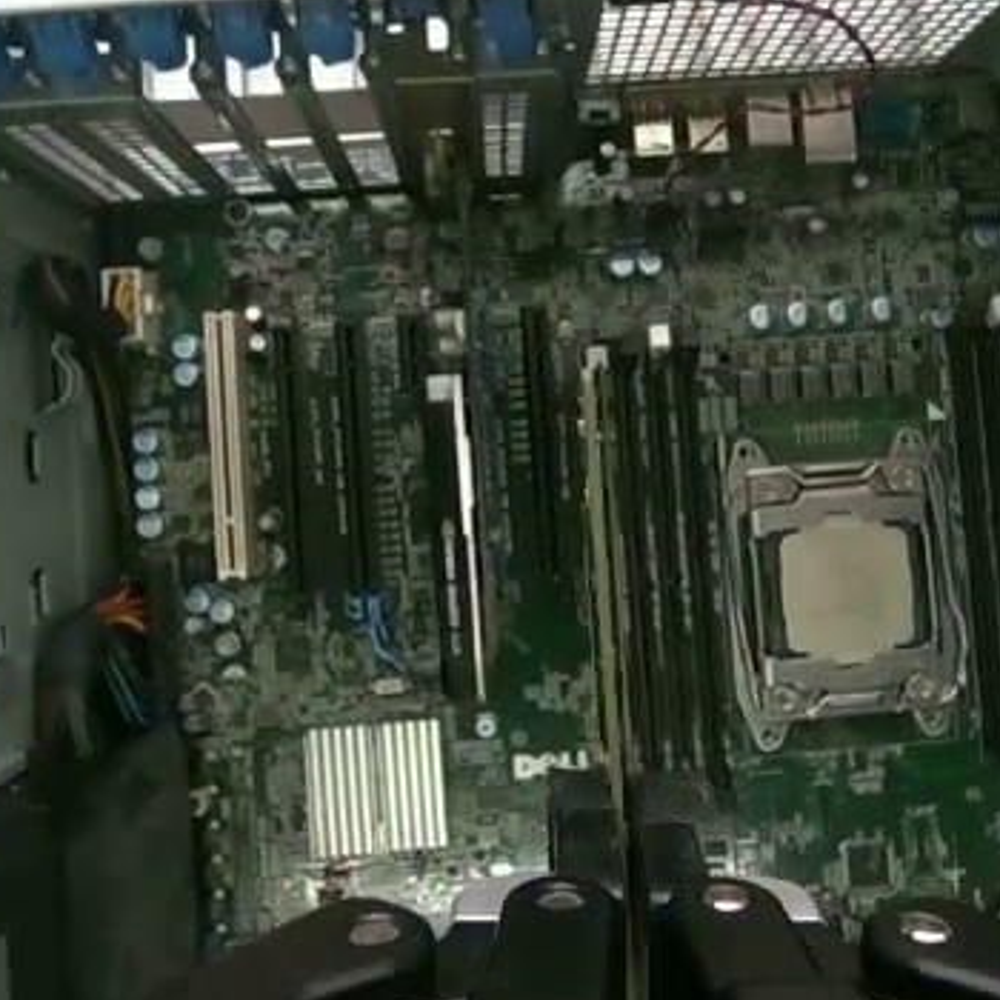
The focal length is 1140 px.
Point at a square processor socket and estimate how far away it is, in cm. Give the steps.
Pixel: (844, 615)
Endpoints: (835, 463), (852, 714)
Apparent size = sqrt((852 - 835)^2 + (714 - 463)^2) = 252 px
Physical size: about 8.3 cm
Depth = focal length * physical size / apparent size = 1140 * 8.3 / 252 = 37.5 cm
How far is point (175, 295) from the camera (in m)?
0.377
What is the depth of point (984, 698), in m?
0.379
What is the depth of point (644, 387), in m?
0.379
